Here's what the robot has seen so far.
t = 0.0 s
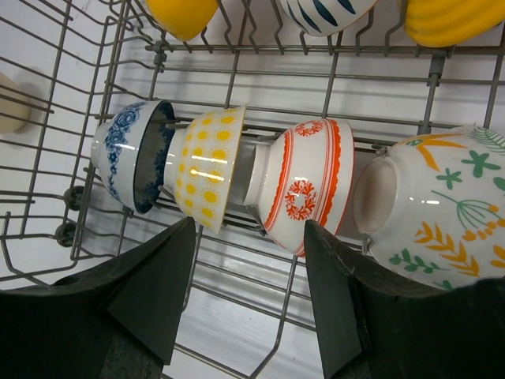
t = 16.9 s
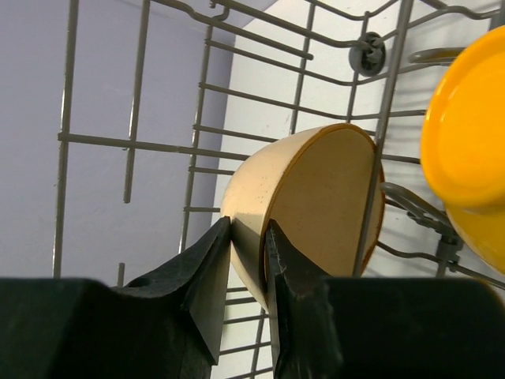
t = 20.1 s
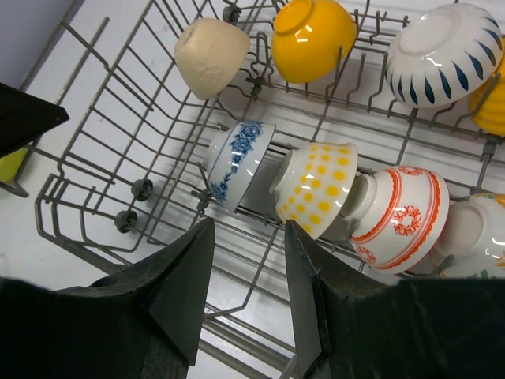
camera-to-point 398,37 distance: 329 mm
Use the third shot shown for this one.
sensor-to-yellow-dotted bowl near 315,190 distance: 294 mm
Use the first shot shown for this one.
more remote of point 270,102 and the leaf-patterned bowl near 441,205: point 270,102
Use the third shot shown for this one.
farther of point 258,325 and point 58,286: point 58,286
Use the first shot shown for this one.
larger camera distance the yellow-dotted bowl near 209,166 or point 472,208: the yellow-dotted bowl near 209,166
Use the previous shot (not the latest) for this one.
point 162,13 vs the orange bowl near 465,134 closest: the orange bowl near 465,134
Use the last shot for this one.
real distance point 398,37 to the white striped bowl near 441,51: 53 mm
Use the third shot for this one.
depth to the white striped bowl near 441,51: 295 mm
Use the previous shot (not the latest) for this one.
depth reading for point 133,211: 609 mm
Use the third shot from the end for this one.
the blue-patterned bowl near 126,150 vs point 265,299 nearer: the blue-patterned bowl near 126,150
